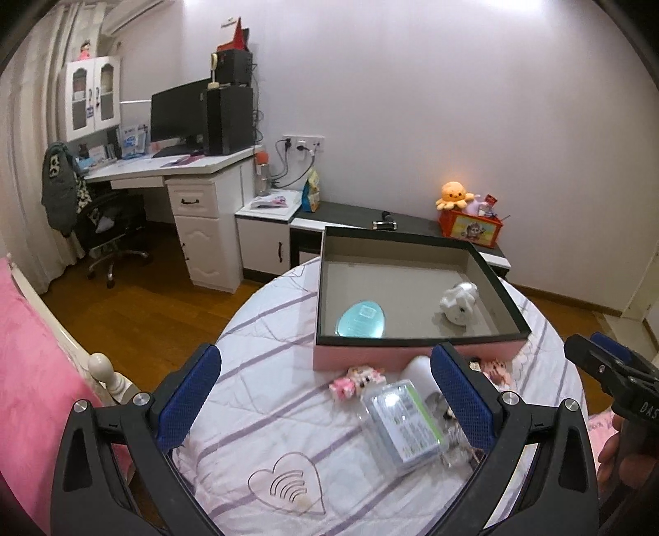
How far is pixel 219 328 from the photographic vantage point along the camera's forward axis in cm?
118.5

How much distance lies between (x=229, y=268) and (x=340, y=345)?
1.199m

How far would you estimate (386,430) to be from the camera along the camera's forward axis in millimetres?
185

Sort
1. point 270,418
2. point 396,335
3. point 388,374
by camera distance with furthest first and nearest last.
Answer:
point 396,335
point 388,374
point 270,418

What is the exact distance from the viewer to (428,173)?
127.6 centimetres

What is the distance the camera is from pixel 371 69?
100.7 centimetres

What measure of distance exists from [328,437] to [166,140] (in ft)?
6.412

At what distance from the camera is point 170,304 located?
1271 mm

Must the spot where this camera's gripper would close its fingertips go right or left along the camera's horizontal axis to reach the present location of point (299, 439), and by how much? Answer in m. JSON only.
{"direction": "left", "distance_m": 0.022}

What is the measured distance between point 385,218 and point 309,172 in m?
0.483

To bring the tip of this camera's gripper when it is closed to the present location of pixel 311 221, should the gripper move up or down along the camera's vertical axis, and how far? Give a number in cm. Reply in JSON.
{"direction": "up", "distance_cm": 28.5}

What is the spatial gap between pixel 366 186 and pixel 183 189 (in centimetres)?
99.5

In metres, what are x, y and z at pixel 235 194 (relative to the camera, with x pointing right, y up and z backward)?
(-0.453, 0.392, -1.212)

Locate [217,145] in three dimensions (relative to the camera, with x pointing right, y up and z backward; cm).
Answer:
(-53.3, 63.3, -109.0)

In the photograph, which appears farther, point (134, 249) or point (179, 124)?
point (134, 249)

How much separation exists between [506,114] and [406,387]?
5.067ft

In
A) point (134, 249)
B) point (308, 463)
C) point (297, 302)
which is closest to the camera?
point (308, 463)

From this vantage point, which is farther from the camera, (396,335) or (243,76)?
(243,76)

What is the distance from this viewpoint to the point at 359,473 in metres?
0.173

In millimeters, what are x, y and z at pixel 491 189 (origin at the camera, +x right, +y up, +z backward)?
(1000, 486, -1218)

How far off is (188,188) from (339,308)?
3.402 feet

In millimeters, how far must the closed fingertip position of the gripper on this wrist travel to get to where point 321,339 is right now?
116

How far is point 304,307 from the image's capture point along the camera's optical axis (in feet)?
1.137

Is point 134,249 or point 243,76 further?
point 134,249

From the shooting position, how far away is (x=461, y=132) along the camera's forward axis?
1.091 meters

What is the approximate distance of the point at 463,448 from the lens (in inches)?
6.87

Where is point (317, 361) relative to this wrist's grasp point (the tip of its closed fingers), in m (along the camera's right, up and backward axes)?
(-0.006, -0.062, -0.130)
